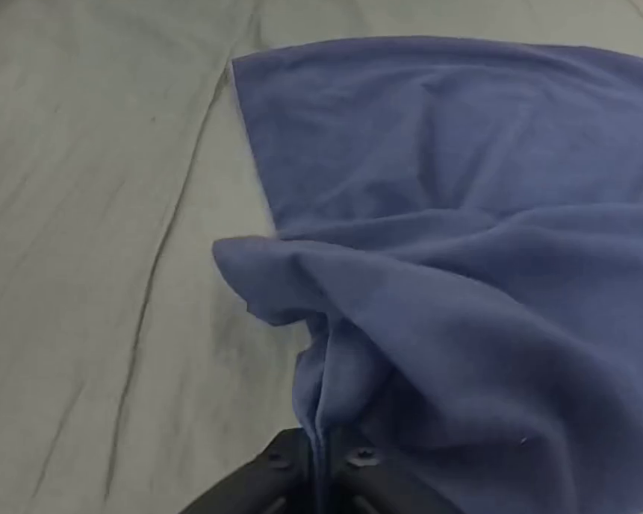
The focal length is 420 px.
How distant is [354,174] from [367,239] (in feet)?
0.148

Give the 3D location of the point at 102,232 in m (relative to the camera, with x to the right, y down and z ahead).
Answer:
(-0.113, -0.013, 0.201)

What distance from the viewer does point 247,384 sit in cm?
16.0

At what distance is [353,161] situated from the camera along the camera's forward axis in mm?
226

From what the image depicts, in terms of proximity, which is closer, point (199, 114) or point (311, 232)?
point (311, 232)

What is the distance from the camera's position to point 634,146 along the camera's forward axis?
24.7 cm

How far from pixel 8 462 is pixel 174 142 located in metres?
0.192

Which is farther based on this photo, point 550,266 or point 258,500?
point 550,266

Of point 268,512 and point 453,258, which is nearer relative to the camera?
point 268,512

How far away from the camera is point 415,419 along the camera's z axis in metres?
0.144

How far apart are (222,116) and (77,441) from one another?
0.198 m

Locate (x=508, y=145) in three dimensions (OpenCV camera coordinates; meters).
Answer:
(0.114, -0.067, 0.237)

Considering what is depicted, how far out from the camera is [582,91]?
279 millimetres

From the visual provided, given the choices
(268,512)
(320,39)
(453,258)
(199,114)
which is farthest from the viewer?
(320,39)

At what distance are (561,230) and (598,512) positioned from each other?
0.445ft

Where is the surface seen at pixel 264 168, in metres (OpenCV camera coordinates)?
(-0.030, -0.048, 0.224)

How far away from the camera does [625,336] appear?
169mm

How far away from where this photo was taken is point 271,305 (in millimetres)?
167

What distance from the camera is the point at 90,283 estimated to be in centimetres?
18.4

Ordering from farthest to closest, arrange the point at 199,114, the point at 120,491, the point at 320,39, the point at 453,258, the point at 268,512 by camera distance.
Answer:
the point at 320,39 > the point at 199,114 > the point at 453,258 > the point at 120,491 > the point at 268,512

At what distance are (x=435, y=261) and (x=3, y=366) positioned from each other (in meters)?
0.205

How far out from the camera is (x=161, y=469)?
0.460 feet

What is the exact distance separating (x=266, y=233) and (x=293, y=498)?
13.7cm
